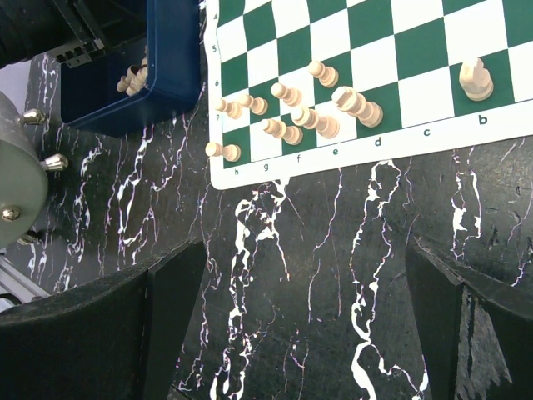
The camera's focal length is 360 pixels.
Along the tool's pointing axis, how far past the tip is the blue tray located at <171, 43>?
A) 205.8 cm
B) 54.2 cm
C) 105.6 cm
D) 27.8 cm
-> D)
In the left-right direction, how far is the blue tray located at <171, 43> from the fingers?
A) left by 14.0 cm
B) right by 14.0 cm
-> A)
